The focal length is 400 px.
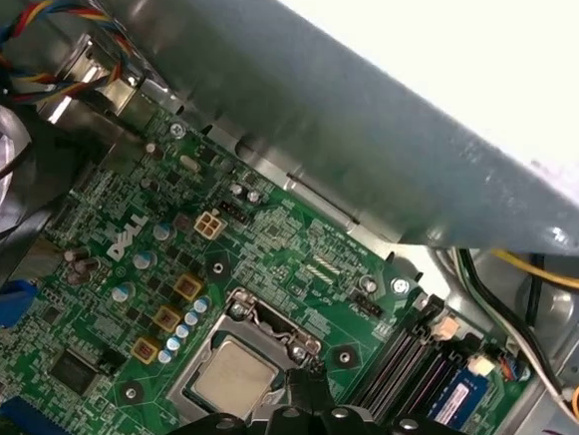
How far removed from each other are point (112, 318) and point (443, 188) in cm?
17.3

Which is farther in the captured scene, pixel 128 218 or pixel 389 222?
pixel 128 218

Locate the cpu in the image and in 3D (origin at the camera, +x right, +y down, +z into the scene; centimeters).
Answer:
(232, 372), at (-2.7, 7.4, 18.5)

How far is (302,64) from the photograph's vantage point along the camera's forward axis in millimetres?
69

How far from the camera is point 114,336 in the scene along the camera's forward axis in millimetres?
192

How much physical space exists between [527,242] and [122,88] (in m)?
0.163

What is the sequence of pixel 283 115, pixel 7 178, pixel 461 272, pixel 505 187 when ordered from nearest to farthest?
pixel 505 187 < pixel 283 115 < pixel 7 178 < pixel 461 272

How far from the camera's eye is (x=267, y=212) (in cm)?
19.5

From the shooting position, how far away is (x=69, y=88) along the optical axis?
0.479 feet

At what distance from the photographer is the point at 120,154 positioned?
0.581 feet

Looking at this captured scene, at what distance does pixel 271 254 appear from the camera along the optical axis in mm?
194

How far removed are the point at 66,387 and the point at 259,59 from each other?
0.191m

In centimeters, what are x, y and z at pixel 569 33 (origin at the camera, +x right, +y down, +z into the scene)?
(3.7, -2.4, 5.3)

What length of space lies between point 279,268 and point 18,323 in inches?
5.27

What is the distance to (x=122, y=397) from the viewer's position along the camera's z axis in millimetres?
190

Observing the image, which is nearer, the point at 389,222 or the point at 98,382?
the point at 389,222

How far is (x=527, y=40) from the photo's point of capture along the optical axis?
0.174 ft

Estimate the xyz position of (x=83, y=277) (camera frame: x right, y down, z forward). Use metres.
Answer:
(-0.100, 0.029, 0.187)
